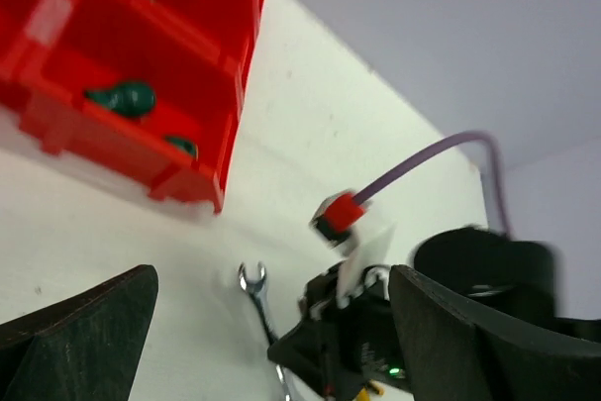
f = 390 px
- Scanning the image like a line of English text, which would you come to first, the green handle at (126, 96) or the wrench at (262, 310)?
A: the green handle B: the wrench
- A
- If the green handle at (126, 96) were packed so it is in the same image column as the wrench at (262, 310), would that mean pushing it left?
A: yes B: no
- B
